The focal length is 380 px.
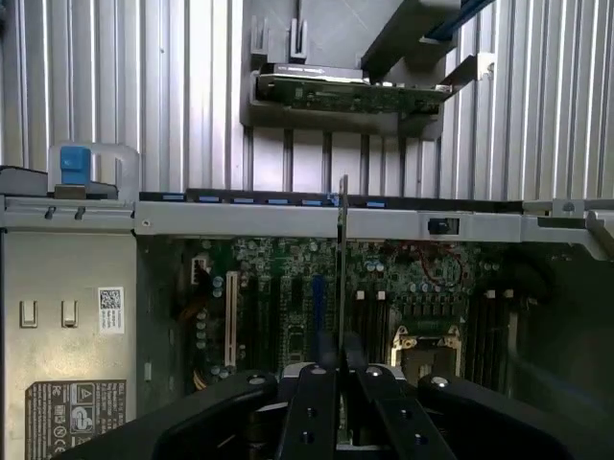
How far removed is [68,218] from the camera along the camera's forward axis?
19.5 cm

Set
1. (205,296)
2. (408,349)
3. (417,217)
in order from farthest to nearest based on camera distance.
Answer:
(408,349), (205,296), (417,217)

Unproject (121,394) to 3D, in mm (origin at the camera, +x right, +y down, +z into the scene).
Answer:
(-102, 89, 207)

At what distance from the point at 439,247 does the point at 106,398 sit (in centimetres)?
31.2

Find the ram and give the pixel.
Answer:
(342,260)

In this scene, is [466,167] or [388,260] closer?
[388,260]

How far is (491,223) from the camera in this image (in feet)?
0.750

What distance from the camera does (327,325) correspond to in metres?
0.371

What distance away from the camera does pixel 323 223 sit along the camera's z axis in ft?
0.698

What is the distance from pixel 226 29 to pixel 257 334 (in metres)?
0.295

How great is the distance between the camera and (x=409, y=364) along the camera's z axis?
0.385 metres

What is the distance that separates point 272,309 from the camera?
0.363 m

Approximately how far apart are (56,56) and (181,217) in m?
0.261

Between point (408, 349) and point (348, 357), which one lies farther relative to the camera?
point (408, 349)

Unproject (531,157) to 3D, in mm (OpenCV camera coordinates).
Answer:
(250, -85, 415)

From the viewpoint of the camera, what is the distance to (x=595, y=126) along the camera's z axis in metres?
0.424

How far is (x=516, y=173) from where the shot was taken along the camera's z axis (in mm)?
413

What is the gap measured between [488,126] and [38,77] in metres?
0.445
